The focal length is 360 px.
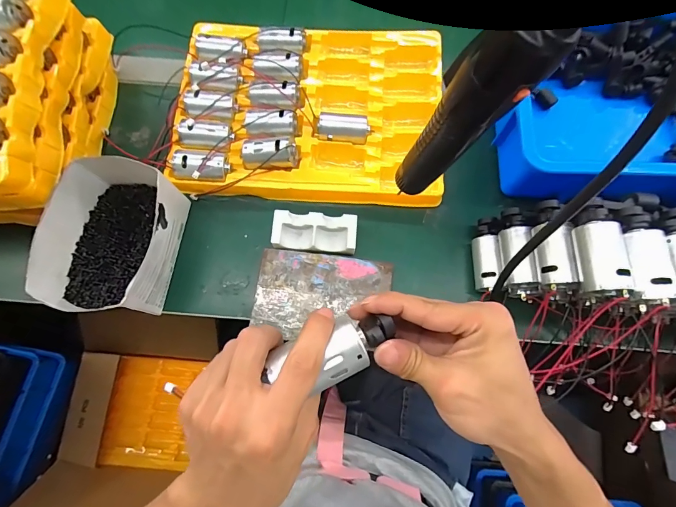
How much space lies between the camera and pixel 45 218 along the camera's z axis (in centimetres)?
34.3

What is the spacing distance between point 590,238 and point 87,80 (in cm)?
55.1

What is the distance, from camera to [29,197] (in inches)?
13.33

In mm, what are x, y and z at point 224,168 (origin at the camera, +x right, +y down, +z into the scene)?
(-131, -98, 412)

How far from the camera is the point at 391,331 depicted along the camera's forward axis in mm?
221

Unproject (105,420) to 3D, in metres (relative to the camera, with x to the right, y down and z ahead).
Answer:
(-0.546, 0.393, 0.840)

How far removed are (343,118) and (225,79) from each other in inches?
6.29

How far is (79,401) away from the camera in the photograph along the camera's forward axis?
2.820 feet

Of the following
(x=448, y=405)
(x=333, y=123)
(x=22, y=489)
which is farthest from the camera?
(x=22, y=489)

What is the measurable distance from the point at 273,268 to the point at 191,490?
23.0cm

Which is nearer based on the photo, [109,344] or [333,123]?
[333,123]

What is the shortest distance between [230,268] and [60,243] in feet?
0.552

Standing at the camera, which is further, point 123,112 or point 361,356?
point 123,112

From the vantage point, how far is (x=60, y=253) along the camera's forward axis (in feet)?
1.197

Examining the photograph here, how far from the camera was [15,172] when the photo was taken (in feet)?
1.035

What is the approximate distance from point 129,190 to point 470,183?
403 mm

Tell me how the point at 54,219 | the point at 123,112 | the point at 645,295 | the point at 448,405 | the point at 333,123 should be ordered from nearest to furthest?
the point at 448,405 < the point at 645,295 < the point at 54,219 < the point at 333,123 < the point at 123,112

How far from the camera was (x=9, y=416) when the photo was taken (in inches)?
29.16

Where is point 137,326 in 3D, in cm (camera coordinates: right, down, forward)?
(-48.4, 17.6, 86.3)

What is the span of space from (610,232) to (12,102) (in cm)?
53.2

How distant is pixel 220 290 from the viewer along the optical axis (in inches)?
16.22

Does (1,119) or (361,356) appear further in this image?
(1,119)

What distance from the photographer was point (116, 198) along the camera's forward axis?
40.3 cm
